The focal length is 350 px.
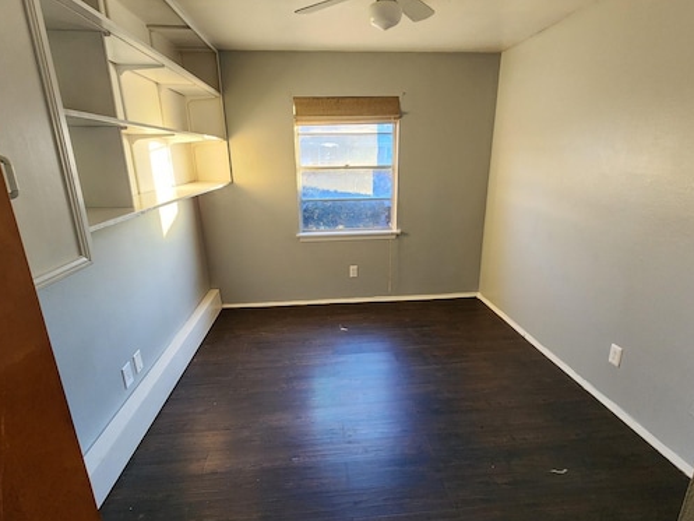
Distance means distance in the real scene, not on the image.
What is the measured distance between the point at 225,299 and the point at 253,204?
100cm

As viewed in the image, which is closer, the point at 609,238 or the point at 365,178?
the point at 609,238

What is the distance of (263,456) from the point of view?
177cm

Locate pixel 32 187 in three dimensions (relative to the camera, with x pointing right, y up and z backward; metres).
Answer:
(-0.77, 0.18, -0.86)

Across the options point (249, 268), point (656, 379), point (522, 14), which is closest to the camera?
point (656, 379)

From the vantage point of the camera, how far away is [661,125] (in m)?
1.72

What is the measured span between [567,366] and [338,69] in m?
2.87

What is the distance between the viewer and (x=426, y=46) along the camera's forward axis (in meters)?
2.89

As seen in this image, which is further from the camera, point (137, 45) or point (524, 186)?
point (524, 186)

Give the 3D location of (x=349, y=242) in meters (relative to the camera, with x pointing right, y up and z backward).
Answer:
(0.02, 0.17, -3.47)

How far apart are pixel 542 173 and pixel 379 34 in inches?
61.0

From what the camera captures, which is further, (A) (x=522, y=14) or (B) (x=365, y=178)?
(B) (x=365, y=178)

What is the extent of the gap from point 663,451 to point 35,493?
2.46m

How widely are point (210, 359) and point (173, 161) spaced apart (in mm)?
1513

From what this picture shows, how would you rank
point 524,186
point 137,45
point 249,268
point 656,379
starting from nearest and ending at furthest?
1. point 137,45
2. point 656,379
3. point 524,186
4. point 249,268

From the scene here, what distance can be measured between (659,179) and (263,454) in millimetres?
2367

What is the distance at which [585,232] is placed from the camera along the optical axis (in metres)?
2.23

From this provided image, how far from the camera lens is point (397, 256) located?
3539 millimetres

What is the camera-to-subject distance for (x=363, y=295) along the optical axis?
11.9 ft

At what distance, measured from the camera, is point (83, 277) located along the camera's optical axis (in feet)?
5.04

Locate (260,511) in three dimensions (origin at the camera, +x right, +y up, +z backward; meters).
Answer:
(-0.37, -1.07, -1.49)

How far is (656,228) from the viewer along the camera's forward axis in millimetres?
1767

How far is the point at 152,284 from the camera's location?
2.24 metres
